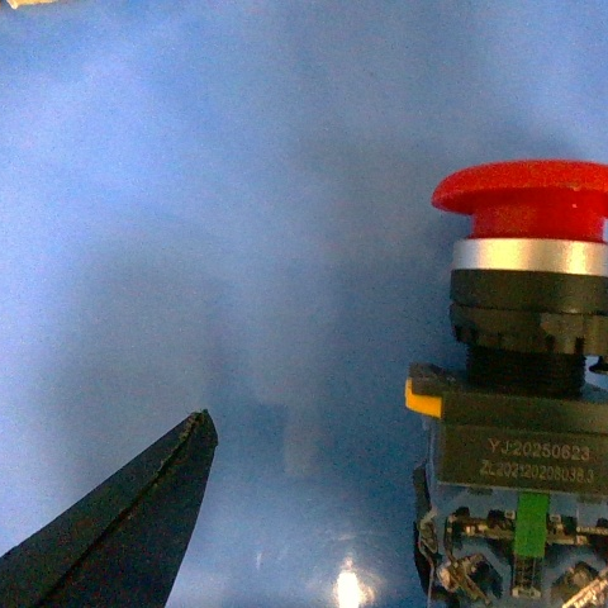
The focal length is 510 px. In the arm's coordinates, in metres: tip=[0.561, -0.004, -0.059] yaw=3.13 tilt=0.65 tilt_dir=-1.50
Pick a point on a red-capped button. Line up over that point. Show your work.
Red-capped button: pixel (541, 329)
Spot straight below the gripper: (408, 417)
Error right in the image ≈ 0.020 m
Error up in the image ≈ 0.016 m
Image right, in the arm's axes = (cos(yaw), sin(yaw)) = (cos(3.13), sin(3.13)) = (-1.000, 0.012)
Image up, in the arm's axes = (-sin(yaw), cos(yaw)) = (-0.012, -1.000)
Move = error right × image right + error up × image up = 0.020 × (-1.000, 0.012) + 0.016 × (-0.012, -1.000) = (-0.020, -0.016) m
Target = tip + move = (0.561, -0.004) + (-0.020, -0.016) = (0.541, -0.020) m
Distance to move = √((-0.020)² + (-0.016)²) = 0.026 m
Already lined up (within 0.02 m)? 0.026 ≥ 0.02, so no
